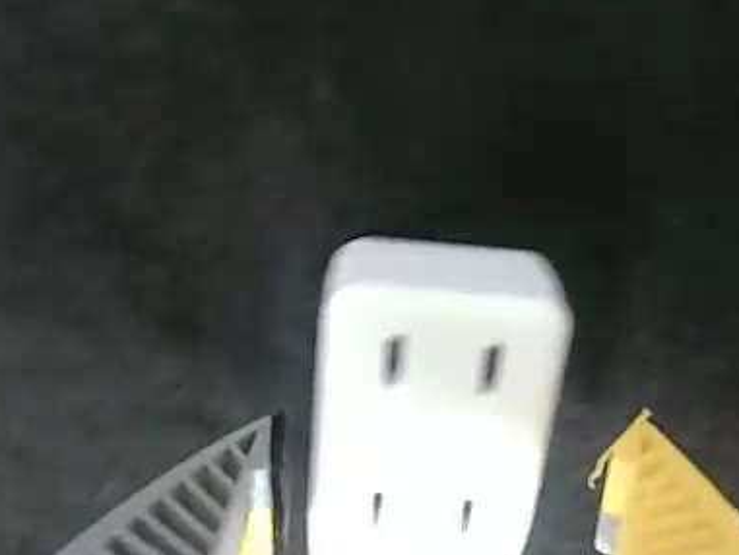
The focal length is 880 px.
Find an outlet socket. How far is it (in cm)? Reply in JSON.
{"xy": [443, 344], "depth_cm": 11.0}
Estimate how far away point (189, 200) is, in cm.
12.6
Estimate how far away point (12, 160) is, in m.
0.13
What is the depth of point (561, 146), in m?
0.12
